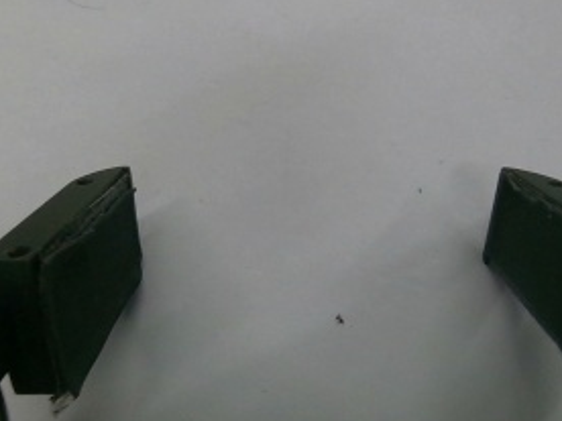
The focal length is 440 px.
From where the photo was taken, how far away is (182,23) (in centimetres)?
13.3

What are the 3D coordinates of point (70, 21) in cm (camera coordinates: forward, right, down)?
(13.3, -6.4, -5.8)

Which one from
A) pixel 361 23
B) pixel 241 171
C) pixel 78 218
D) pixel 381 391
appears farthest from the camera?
pixel 361 23

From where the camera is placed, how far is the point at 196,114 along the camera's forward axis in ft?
0.394

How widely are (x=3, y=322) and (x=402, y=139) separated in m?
0.097

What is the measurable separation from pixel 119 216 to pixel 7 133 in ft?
0.194

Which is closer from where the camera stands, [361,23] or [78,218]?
[78,218]

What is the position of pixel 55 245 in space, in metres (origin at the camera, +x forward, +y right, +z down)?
(0.065, -0.033, 0.005)

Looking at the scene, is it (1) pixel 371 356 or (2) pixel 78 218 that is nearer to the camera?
(2) pixel 78 218

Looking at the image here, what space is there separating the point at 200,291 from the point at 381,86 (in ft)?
0.247

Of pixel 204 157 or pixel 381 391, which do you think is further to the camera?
pixel 204 157

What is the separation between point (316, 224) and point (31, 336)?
65 millimetres

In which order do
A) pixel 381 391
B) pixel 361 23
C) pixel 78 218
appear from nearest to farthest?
1. pixel 78 218
2. pixel 381 391
3. pixel 361 23

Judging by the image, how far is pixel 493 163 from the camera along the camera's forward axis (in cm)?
11.5

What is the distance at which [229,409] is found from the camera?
0.092 meters

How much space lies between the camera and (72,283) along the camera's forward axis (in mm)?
68

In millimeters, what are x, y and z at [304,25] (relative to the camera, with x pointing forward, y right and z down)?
(133, 7, -57)

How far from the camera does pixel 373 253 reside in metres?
0.105

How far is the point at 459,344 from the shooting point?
0.318 ft

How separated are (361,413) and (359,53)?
0.316 feet

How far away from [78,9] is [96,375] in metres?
0.109

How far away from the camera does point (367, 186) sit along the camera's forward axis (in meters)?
0.112

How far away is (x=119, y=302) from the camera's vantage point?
85 mm
